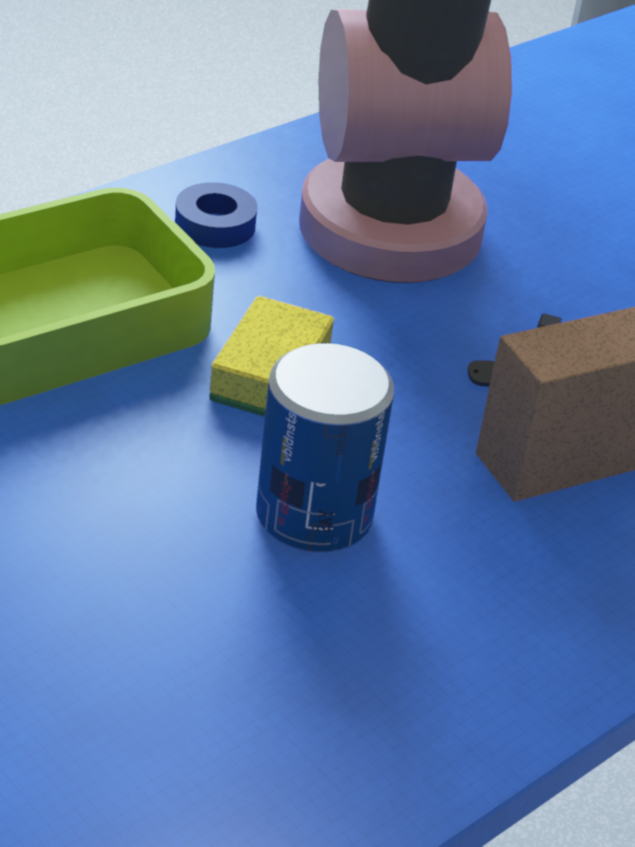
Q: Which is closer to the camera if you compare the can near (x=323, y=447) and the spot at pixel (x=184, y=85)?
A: The can near (x=323, y=447) is nearer the lens.
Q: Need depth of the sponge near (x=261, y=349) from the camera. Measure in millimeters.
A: Looks like 1145 mm.
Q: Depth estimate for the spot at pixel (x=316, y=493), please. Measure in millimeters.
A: I'd estimate 1009 mm.
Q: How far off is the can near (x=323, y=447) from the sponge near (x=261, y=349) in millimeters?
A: Looks like 175 mm.
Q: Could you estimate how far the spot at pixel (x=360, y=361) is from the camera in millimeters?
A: It's roughly 1016 mm from the lens.
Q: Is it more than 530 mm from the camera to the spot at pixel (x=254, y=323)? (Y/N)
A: Y
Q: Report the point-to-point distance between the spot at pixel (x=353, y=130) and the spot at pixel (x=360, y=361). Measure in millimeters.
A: Approximately 250 mm.
